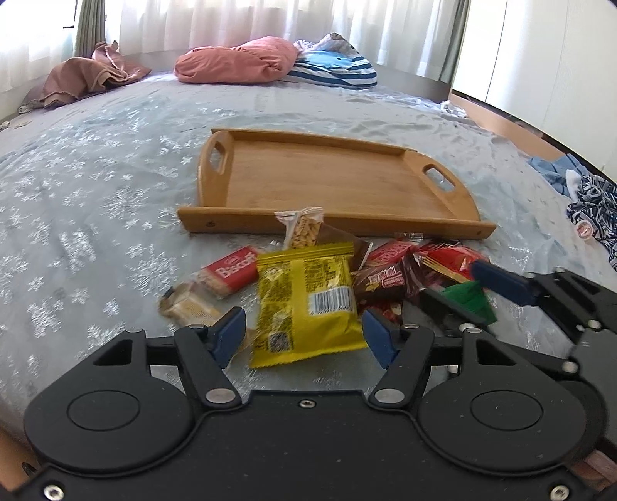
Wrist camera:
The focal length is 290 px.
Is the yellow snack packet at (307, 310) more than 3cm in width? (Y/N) Y
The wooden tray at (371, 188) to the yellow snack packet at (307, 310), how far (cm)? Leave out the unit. 24.6
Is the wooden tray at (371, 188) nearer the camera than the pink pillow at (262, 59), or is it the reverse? wooden tray
